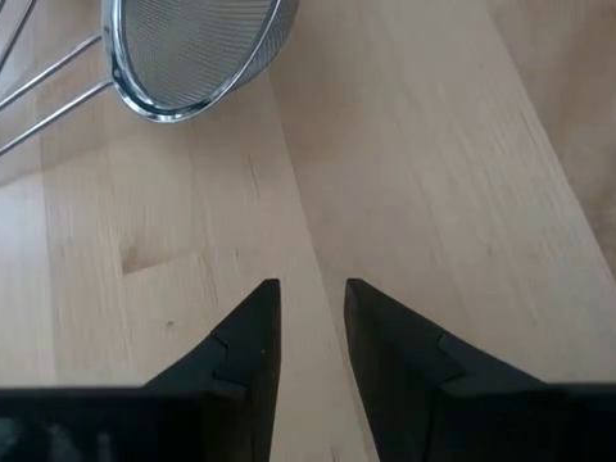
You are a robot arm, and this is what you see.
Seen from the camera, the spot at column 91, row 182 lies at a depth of 20 cm.
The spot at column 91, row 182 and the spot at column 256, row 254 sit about 10 cm from each other.
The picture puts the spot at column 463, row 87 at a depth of 16 cm.
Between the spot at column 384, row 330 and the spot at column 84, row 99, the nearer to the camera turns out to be the spot at column 384, row 330.
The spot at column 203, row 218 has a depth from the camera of 18 cm.
